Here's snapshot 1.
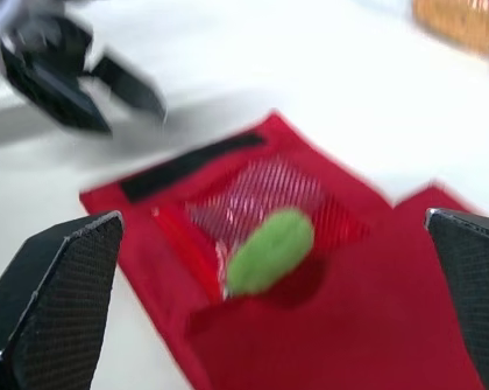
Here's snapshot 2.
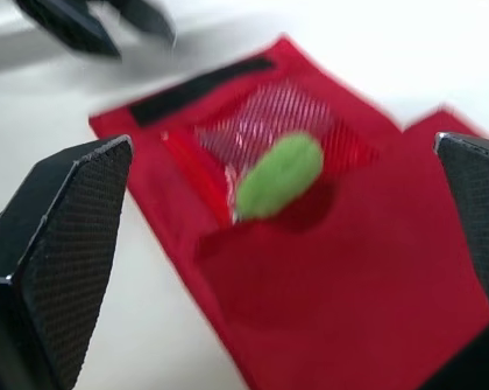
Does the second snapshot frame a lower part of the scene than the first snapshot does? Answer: Yes.
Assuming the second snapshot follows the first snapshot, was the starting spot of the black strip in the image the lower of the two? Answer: Yes.
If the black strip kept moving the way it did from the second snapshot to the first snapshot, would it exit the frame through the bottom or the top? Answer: The bottom.
